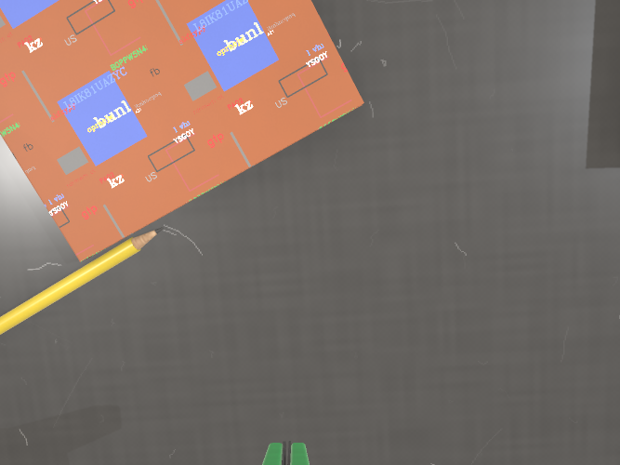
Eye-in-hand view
> I need to know which is nearer the camera, the surface at (17, 401) or the surface at (128, 103).
[A] the surface at (17, 401)
[B] the surface at (128, 103)
[B]
> Say the depth of the pen at (59, 289).
[A] 6.1 inches
[B] 9.3 inches
[C] 14.3 inches
[B]
> How far does the camera sit from the surface at (320, 246)?
[A] 1.6 inches
[B] 5.2 inches
[C] 2.9 inches
[D] 9.4 inches
[D]
> Looking at this photo, what's the depth of the surface at (1, 40)?
[A] 4.6 inches
[B] 8.5 inches
[C] 2.5 inches
[B]
> i need the depth for the surface at (516, 177)
[A] 9.1 inches
[B] 5.4 inches
[A]
> For the log: distance between the pen at (59, 289) and the surface at (516, 177)?
[A] 14.3 inches
[B] 8.4 inches
[B]
> please estimate depth for the surface at (259, 431)
[A] 24.7 inches
[B] 6.4 inches
[C] 10.0 inches
[D] 15.7 inches
[C]
> From where this photo was taken, how far away is the surface at (380, 365)?
[A] 21.2 inches
[B] 9.7 inches
[B]
